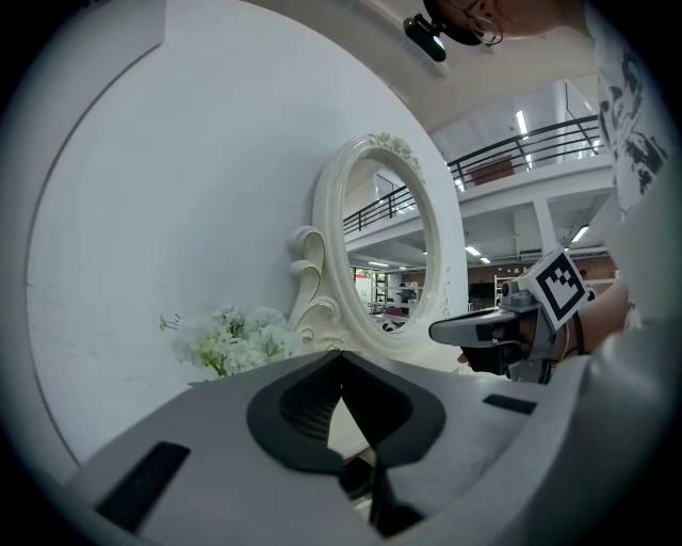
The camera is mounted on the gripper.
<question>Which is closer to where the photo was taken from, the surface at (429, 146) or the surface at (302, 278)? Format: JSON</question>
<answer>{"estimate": "surface at (302, 278)"}</answer>
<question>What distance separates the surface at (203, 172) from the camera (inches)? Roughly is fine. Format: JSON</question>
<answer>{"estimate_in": 9}</answer>
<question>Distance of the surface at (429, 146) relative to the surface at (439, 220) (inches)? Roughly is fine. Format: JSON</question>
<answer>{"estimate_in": 27}</answer>
